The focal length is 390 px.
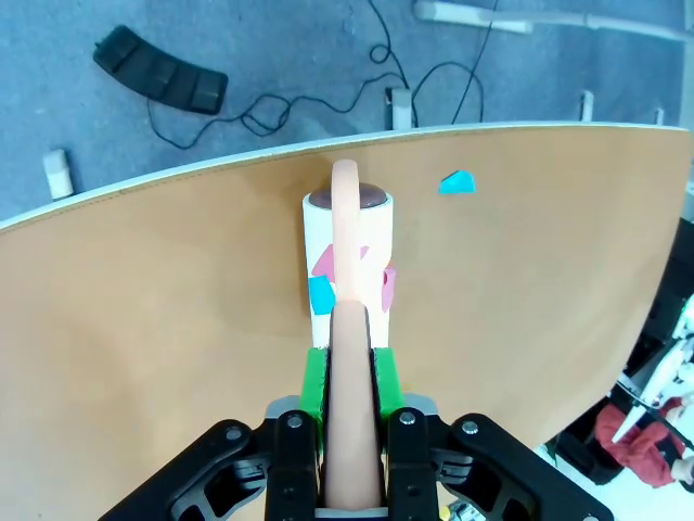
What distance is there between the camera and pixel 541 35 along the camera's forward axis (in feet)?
3.975

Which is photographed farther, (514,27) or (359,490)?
(514,27)

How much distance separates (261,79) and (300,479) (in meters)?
1.013

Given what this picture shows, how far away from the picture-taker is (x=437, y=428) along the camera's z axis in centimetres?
10.8

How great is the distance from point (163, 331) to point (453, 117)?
1226 millimetres

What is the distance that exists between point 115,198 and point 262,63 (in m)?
0.883

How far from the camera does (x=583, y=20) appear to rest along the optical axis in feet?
2.351

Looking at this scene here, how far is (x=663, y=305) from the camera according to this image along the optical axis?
4.194ft

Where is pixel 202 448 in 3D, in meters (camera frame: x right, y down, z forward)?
(-0.038, 0.048, 0.091)

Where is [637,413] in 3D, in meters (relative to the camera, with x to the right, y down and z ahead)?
(1.507, 0.757, 1.540)

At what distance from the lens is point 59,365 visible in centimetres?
19.0

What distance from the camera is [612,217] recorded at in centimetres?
38.7

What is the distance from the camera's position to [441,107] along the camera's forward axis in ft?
3.860

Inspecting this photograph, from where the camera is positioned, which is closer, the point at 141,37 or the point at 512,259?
the point at 512,259

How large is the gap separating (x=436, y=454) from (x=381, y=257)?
3.89 inches

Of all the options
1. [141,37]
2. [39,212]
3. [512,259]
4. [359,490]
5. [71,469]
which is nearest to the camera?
[359,490]

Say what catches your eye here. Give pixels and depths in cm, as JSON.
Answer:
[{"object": "blue scrap", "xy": [455, 182], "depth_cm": 25.7}, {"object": "lint roller", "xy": [375, 233], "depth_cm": 17.7}, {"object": "table", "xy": [163, 325], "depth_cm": 21.1}]

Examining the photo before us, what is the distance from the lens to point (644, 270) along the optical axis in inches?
20.60
